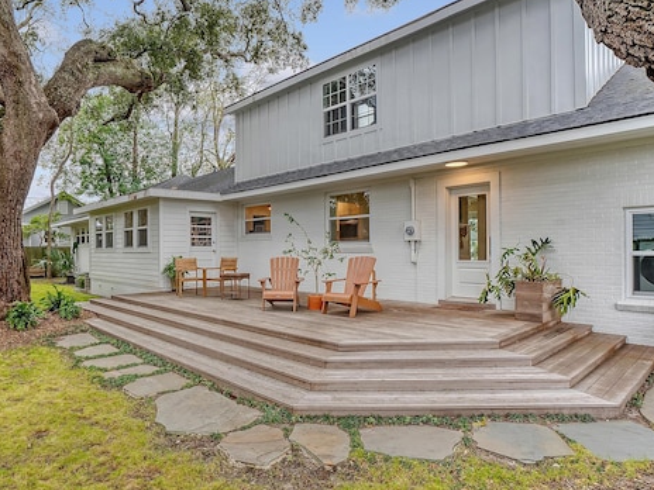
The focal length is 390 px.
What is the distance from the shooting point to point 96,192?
65.8 feet

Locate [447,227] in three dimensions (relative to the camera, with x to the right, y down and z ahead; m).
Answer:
(2.03, -0.29, 7.04)

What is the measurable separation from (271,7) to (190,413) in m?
10.1

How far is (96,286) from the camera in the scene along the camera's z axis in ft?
41.2

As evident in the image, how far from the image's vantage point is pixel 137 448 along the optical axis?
2721mm

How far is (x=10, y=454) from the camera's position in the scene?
2.57m

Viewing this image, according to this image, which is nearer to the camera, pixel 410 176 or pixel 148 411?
pixel 148 411

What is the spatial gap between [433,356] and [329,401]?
4.27 ft

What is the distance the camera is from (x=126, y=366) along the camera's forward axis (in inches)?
183

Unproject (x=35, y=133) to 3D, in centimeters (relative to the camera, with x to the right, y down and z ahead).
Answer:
(-505, -194, 643)

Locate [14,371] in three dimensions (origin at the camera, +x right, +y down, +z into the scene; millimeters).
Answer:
(-3844, 1554, 4430)

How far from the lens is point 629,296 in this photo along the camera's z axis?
563 cm

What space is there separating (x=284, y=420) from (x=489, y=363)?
2.18 meters

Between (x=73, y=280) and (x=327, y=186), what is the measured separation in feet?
49.6

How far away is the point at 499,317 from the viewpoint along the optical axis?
5898 millimetres

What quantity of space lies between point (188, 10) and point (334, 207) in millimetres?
5851

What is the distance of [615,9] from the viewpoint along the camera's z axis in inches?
65.9

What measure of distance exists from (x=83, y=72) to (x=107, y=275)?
261 inches

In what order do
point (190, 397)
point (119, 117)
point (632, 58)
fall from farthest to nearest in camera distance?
point (119, 117) > point (190, 397) > point (632, 58)

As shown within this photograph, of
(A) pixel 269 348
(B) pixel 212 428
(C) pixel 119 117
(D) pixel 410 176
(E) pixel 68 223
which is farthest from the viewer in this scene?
(E) pixel 68 223

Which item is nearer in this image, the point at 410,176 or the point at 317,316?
the point at 317,316

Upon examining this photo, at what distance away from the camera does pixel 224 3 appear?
9687mm

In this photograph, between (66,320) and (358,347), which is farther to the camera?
(66,320)
